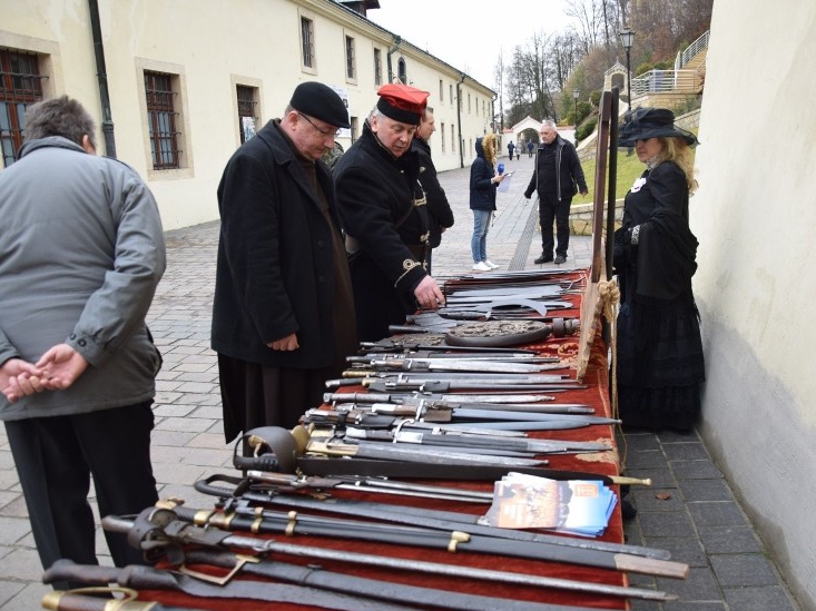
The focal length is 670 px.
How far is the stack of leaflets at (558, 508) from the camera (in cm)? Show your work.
Edge pixels: (493, 498), (614, 511)
Actual size ≈ 27.9 cm
Size in pixels = √((614 - 493)² + (511 - 498)²) = 122 px
Distance from the camera = focal length × actual size / size in pixels = 670 × 27.9 / 122 = 153.2 cm
